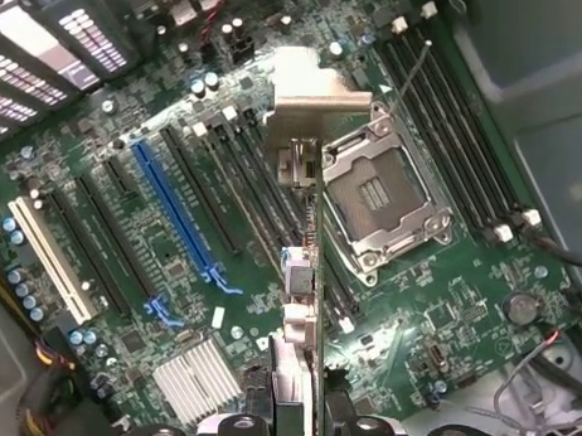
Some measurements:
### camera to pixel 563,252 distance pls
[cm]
Approx. 28.9 centimetres

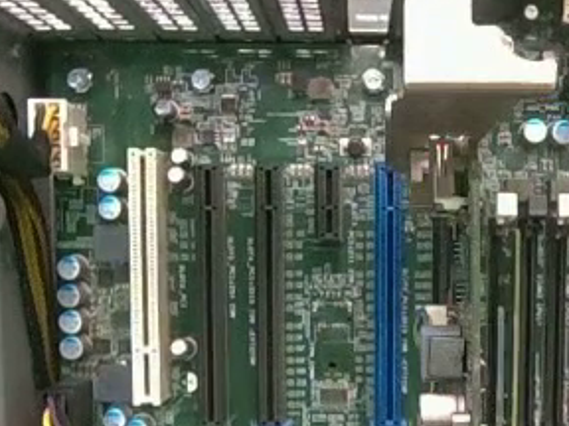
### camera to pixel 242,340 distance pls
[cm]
Approx. 27.1 centimetres

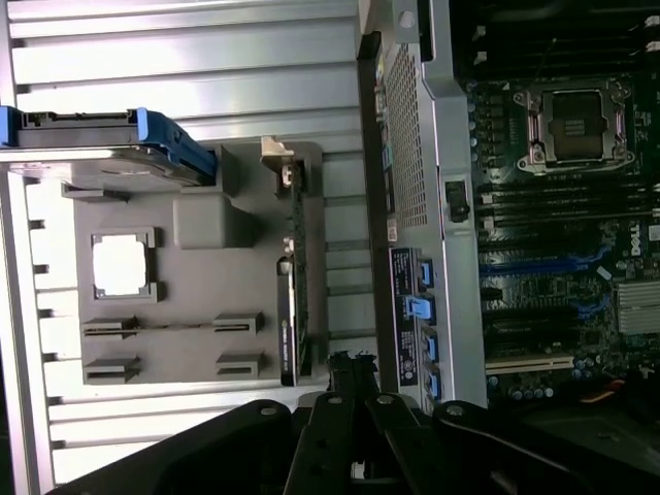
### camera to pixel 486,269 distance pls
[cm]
Approx. 33.9 centimetres

